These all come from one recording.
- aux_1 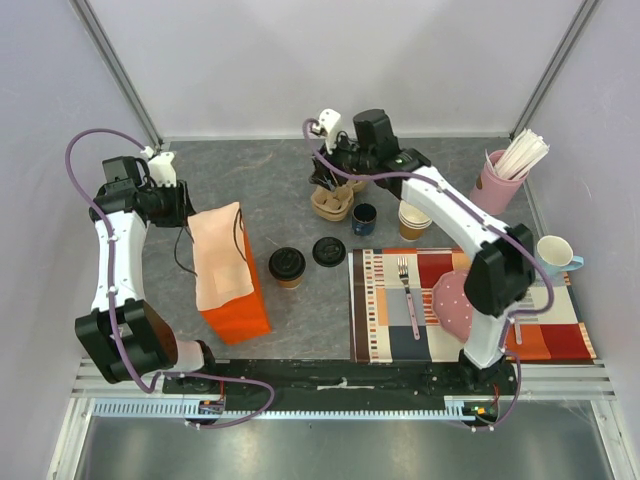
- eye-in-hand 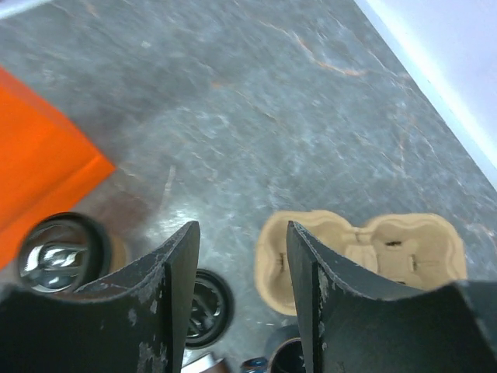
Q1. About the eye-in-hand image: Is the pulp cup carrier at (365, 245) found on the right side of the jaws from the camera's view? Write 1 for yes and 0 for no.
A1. 1

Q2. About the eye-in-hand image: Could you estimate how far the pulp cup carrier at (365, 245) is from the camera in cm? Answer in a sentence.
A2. Its depth is about 32.0 cm.

